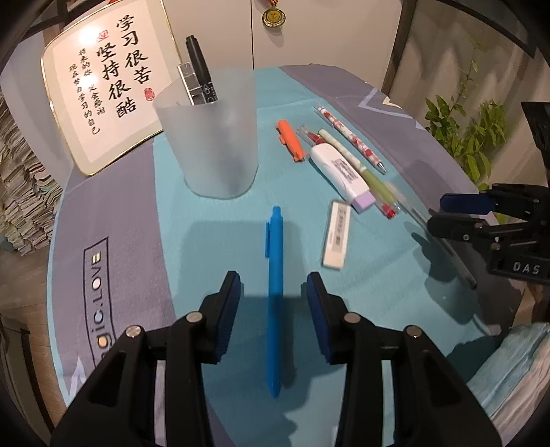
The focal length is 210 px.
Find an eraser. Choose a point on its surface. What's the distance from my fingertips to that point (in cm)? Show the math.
Where the fingertips would meet: at (275, 279), depth: about 13.1 cm
Eraser: at (337, 241), depth: about 15.3 cm
Forward = object depth - fingertip depth = 15.3 - 13.1 = 2.2 cm
Right of the fingertips: about 4.6 cm
Down from the fingertips: about -2.2 cm
Straight-line distance = sqrt(forward^2 + right^2 + down^2) = sqrt(2.2^2 + 4.6^2 + (-2.2)^2) = 5.6 cm
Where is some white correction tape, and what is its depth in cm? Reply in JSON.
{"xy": [340, 172], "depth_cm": 17.7}
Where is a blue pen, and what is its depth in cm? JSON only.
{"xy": [275, 292], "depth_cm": 13.7}
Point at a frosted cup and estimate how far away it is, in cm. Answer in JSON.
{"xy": [220, 144], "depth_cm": 13.0}
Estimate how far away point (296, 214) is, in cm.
17.5
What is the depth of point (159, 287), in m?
0.140
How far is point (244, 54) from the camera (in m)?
0.450
